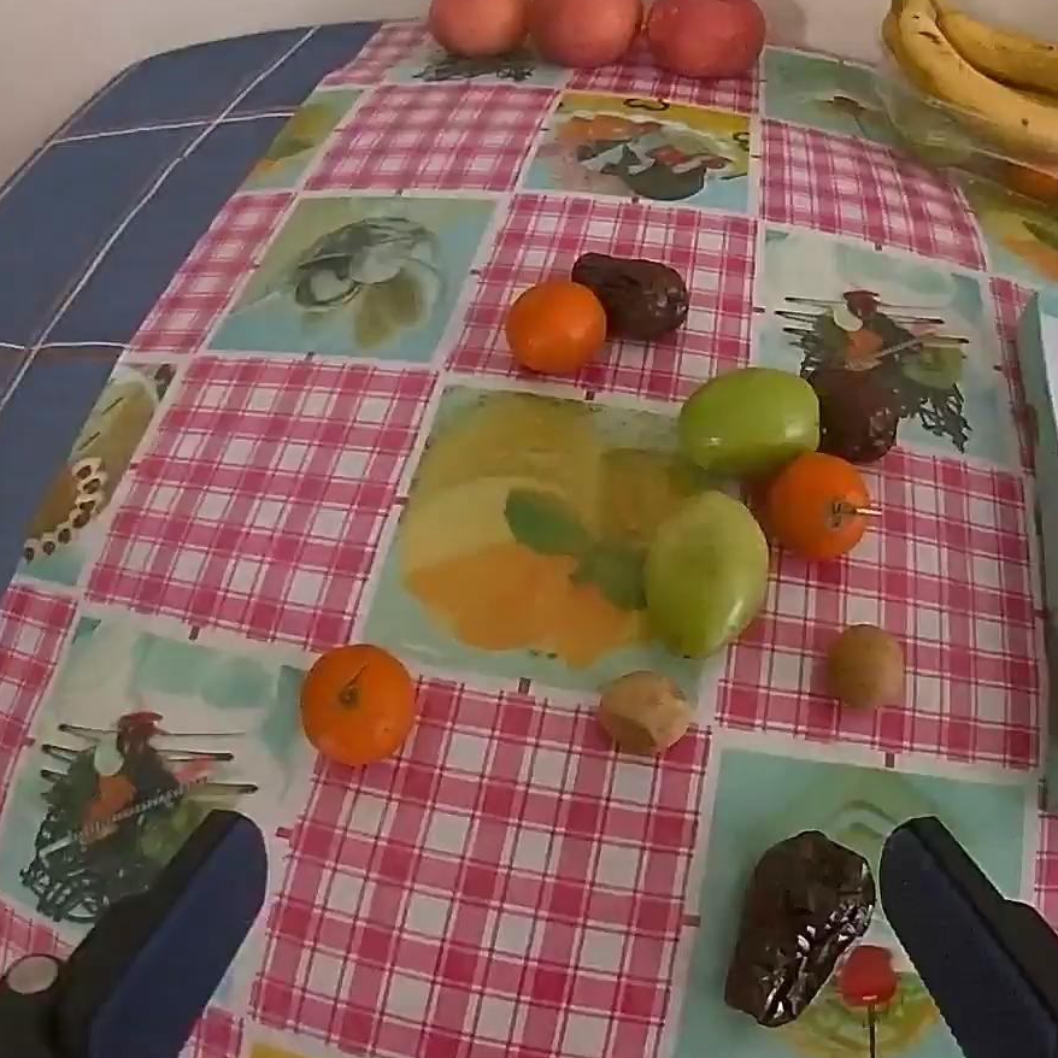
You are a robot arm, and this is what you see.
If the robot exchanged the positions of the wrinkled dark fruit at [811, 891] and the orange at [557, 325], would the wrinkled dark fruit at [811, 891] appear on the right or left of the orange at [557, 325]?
left
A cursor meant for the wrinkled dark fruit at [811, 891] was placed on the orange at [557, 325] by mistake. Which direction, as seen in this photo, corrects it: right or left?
right
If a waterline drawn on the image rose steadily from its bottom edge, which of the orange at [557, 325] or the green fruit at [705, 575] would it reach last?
the orange
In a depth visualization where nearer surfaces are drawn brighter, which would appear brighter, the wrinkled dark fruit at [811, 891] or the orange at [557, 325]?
the wrinkled dark fruit
